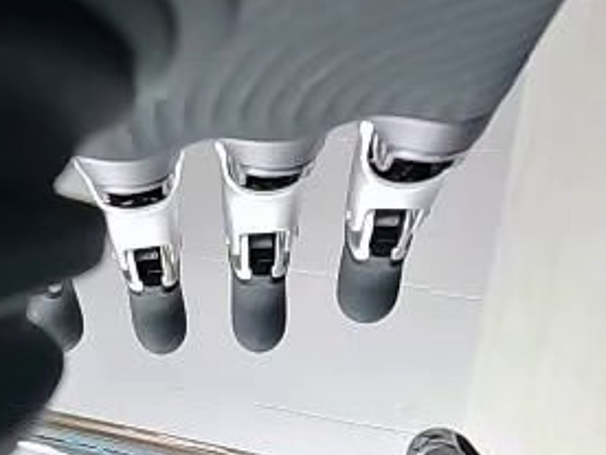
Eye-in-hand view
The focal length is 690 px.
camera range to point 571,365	61 centimetres
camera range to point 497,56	9 centimetres
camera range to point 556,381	64 centimetres
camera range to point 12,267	6 centimetres
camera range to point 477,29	9 centimetres
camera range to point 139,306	17 centimetres
